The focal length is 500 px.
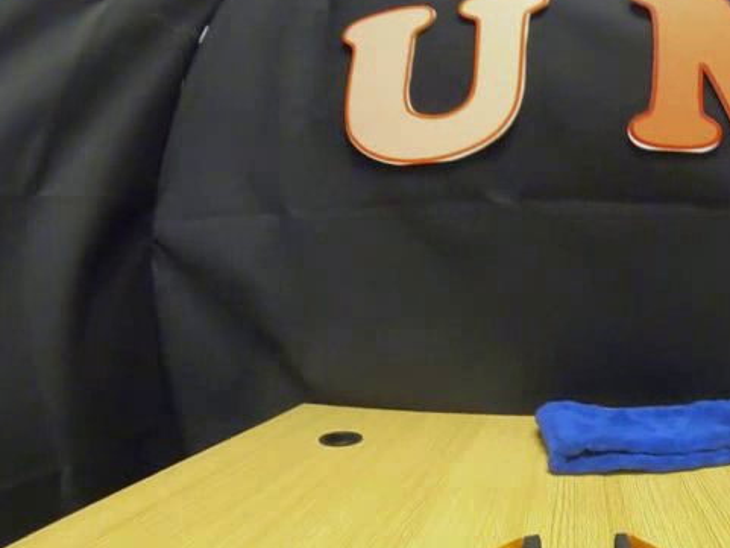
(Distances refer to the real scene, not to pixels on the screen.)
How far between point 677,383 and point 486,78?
0.544 m

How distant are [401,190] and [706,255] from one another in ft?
1.375

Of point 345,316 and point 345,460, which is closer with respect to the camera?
point 345,460

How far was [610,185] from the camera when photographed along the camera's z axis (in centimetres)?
54.7

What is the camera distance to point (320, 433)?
2.055 feet

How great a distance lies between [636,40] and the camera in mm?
518

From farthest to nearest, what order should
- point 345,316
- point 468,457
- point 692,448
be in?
point 345,316
point 468,457
point 692,448

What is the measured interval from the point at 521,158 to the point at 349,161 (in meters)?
0.247

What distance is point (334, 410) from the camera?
0.730m

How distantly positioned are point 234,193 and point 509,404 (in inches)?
21.97

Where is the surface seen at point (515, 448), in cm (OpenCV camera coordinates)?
(16.8, 23.5, 52.0)

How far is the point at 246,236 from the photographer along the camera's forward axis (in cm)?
75.9

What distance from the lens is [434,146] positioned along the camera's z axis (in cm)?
65.0

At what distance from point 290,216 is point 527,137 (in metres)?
0.365

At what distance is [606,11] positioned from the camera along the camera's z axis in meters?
0.534

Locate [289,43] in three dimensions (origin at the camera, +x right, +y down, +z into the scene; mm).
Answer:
(-175, -442, 759)

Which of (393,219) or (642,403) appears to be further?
(393,219)

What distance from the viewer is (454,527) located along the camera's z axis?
13.64 inches

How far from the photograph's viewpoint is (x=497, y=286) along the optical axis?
2.049 ft

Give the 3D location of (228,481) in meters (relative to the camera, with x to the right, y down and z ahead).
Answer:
(-0.167, 0.233, 0.470)

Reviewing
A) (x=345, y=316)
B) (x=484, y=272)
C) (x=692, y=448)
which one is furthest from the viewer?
(x=345, y=316)

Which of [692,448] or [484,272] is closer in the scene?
[692,448]

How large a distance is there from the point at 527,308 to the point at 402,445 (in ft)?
0.846
